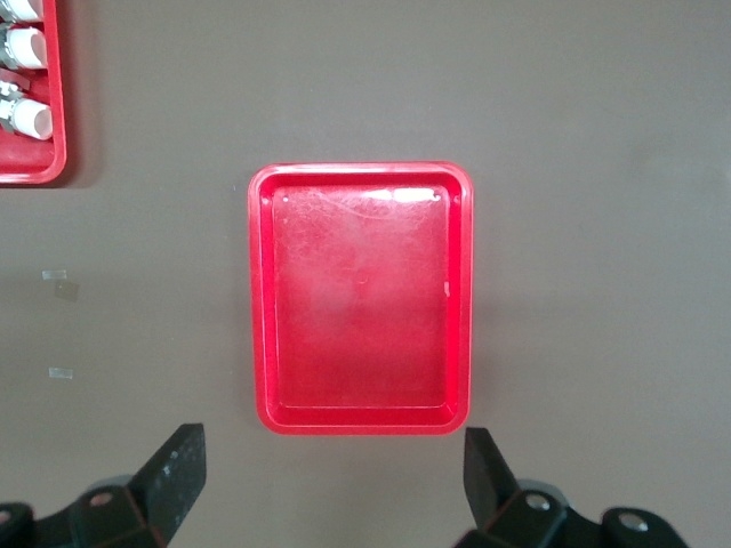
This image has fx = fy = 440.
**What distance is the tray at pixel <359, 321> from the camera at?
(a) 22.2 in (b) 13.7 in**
a

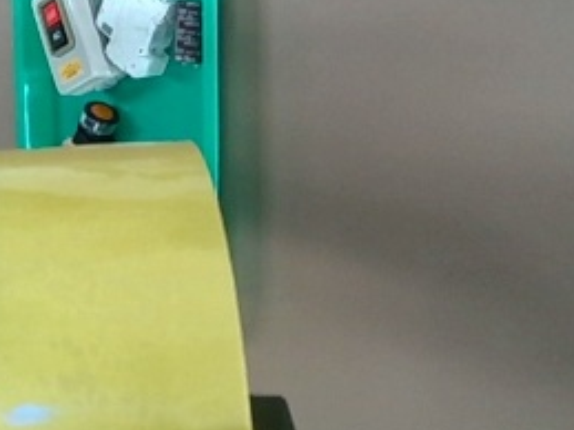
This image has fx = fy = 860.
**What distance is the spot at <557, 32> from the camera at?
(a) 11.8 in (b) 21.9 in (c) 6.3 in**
b

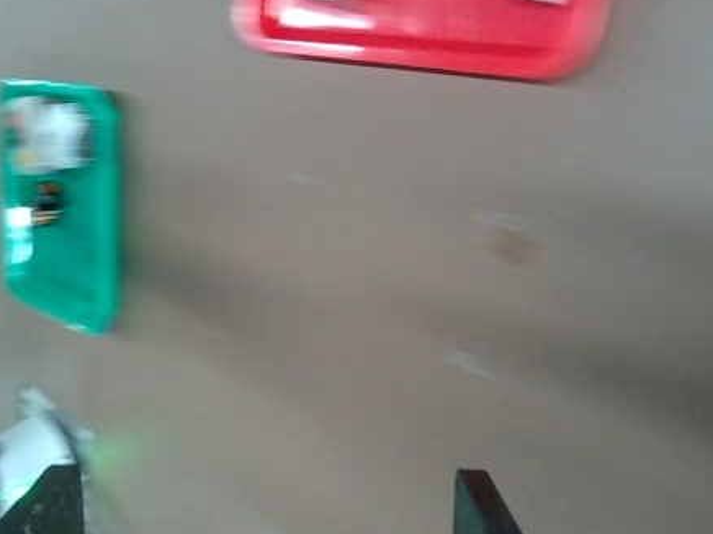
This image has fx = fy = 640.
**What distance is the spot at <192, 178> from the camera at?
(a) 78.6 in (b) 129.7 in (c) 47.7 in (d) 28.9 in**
d

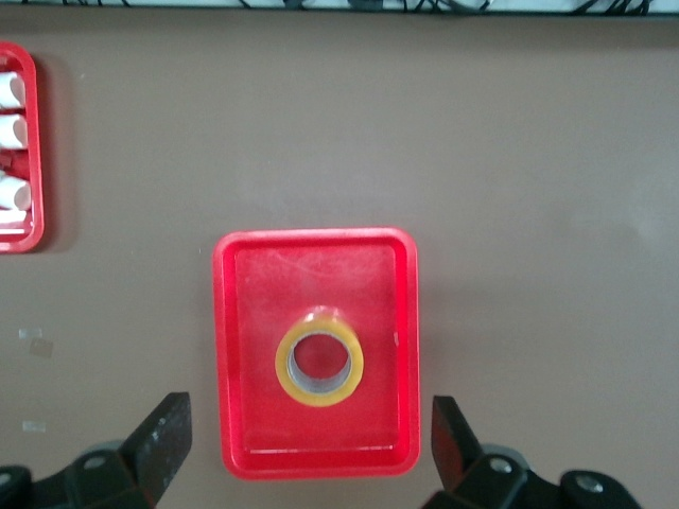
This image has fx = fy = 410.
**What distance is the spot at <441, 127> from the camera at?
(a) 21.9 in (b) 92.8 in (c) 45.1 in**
a

